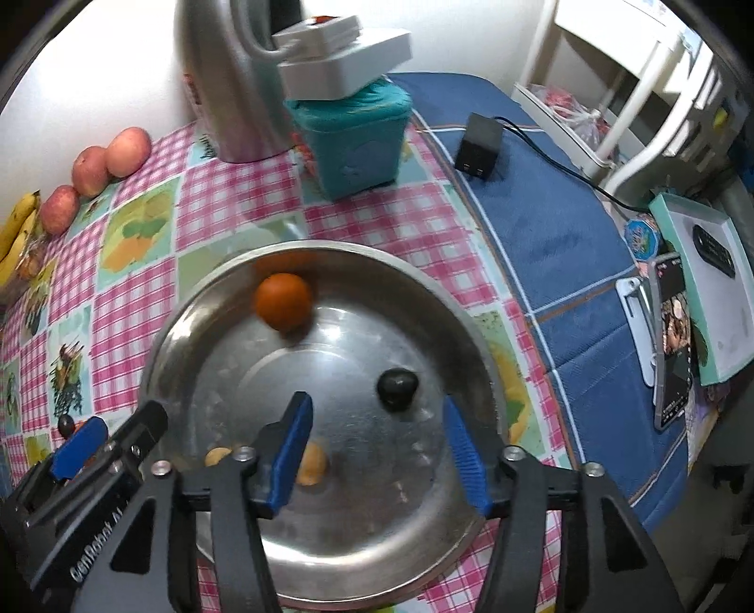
Query: If you convert top-origin pixel y to y-up coordinates using y' = height - y, which has the smaller y', the orange at (283, 302) or the black adapter?
Result: the orange
Query: Which word wrongly describes where the dark plum is relative to the orange at (283, 302), right or left?
Result: left
Query: Suppose the dark plum and the orange at (283, 302) switched positions. On which side of the dark plum would the orange at (283, 302) then be, right or left?
Result: right
